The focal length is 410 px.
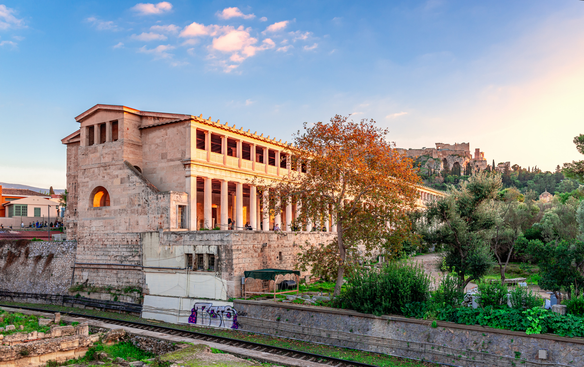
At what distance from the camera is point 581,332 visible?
13.5 m

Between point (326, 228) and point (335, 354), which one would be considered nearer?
point (335, 354)

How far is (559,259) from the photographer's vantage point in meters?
19.6

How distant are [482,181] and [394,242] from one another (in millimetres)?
7173

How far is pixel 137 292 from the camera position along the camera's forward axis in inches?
1064

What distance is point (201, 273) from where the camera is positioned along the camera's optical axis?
24.1 metres

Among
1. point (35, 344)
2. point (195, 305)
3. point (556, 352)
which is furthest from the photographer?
point (195, 305)

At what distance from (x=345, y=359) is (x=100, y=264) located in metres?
21.0

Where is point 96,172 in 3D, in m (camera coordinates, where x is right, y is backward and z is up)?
(-14.88, -30.97, 0.84)

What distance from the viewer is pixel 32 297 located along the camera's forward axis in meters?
32.2

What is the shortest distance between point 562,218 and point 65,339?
36.8 m

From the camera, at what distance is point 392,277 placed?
1827cm

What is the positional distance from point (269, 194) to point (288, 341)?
812 cm

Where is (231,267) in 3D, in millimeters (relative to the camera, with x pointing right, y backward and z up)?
(-3453, -23281, -4797)

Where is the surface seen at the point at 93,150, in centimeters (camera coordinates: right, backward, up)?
(-1537, -3148, 257)

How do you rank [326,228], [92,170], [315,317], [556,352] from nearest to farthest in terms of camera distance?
[556,352] < [315,317] < [92,170] < [326,228]

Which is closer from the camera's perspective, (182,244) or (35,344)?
(35,344)

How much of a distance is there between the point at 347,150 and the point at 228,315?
36.9ft

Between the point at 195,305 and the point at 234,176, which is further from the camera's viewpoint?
the point at 234,176

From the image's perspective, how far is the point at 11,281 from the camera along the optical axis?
34.0 meters

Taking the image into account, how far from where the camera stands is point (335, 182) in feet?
73.8

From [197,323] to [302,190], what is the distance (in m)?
9.74

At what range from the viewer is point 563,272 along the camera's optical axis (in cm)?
1922
